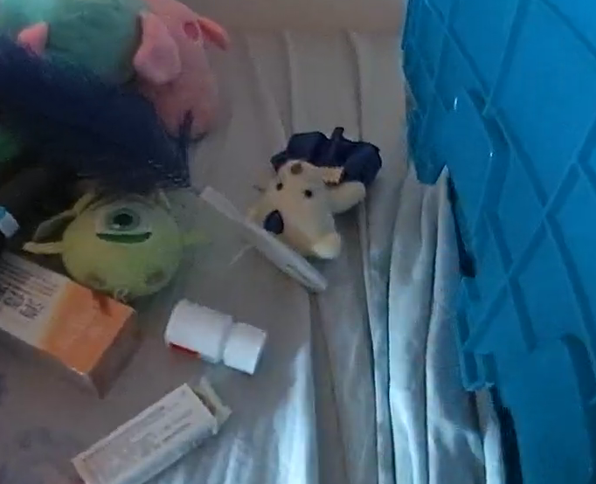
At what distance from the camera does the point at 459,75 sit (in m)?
0.228

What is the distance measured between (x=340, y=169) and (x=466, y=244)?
0.294 feet

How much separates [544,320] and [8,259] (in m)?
0.271

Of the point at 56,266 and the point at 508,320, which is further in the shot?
the point at 56,266

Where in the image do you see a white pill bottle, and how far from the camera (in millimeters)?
[212, 335], 272 millimeters

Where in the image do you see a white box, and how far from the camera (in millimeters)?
(151, 447), 235 millimeters

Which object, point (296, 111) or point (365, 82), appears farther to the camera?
point (365, 82)

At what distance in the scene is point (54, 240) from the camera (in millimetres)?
288

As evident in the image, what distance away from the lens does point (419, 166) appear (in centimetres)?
29.1

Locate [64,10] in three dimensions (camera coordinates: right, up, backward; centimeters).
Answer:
(-12.6, 14.9, -28.7)

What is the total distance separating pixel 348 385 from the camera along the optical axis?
0.278 metres

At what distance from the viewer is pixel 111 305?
0.880 ft

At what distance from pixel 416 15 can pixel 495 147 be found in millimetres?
128

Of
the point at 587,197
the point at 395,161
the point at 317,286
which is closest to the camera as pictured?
the point at 587,197

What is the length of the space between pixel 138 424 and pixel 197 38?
281mm

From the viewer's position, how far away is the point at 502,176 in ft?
0.628

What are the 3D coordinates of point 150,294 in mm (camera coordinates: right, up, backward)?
(-84, -30, -300)

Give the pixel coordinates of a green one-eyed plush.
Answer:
(125,242)

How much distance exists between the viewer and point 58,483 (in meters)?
0.228

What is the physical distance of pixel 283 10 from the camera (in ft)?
1.768
